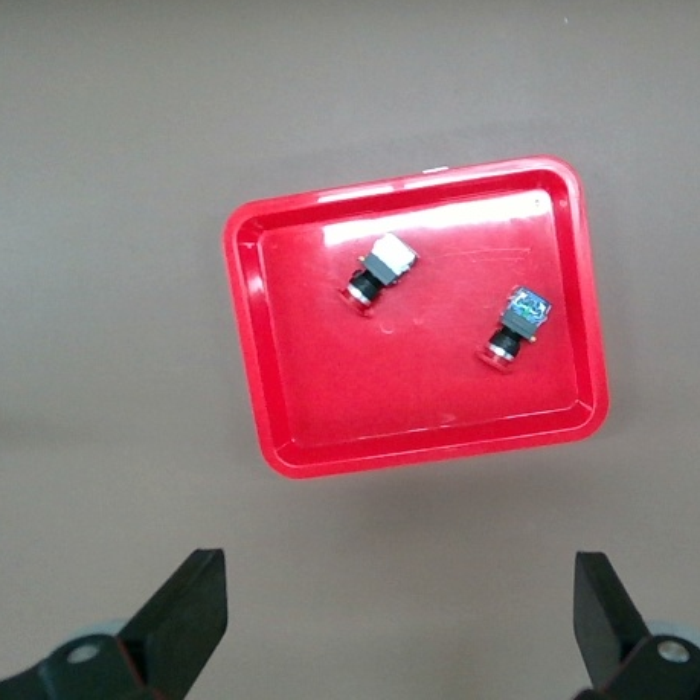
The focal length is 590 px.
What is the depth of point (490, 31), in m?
0.545
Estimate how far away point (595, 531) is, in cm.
58.9
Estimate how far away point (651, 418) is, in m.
0.577
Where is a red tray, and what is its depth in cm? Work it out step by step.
Position in the image: (385, 388)
Endpoints: (242, 342), (595, 292)
Span in the image = √((595 − 242)² + (342 − 292)²) = 357 px
Actual span ≈ 33.0 cm
Distance from the camera = focal length × actual span / span in the image = 590 × 33.0 / 357 = 54.5 cm
